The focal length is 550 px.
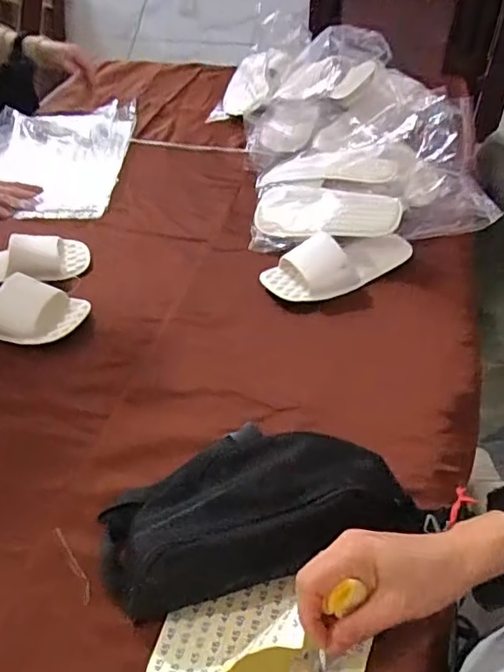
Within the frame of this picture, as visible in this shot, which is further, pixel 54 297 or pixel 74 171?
pixel 74 171

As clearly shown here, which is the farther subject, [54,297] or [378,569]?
[54,297]

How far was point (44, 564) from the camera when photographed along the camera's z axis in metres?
0.523

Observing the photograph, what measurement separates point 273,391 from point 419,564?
32.4 cm

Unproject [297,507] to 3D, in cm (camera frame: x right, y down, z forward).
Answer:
(4.1, 15.7, 50.1)

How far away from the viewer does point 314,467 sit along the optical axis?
1.752 feet

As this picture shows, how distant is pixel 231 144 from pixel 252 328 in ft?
1.756

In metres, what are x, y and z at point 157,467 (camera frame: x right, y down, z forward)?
(-0.107, 0.148, 0.607)

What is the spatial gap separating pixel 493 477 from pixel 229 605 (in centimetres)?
112.6

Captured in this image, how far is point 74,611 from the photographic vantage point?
19.48 inches

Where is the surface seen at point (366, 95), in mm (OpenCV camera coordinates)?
(207, -440, 1056)

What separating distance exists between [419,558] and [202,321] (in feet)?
1.545

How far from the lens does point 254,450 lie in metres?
0.563

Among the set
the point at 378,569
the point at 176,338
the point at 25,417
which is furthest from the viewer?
the point at 176,338

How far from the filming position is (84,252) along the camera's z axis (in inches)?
34.36

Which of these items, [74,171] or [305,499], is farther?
[74,171]

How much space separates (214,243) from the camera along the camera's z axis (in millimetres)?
891

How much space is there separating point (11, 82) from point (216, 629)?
1.215 metres

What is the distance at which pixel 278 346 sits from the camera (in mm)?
741

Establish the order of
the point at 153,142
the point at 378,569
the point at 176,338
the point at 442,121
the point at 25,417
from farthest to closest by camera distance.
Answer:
the point at 153,142 > the point at 442,121 > the point at 176,338 > the point at 25,417 > the point at 378,569

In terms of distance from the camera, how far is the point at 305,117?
3.580ft

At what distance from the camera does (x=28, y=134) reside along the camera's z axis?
1.150 meters

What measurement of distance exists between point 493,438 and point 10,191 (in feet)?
4.515
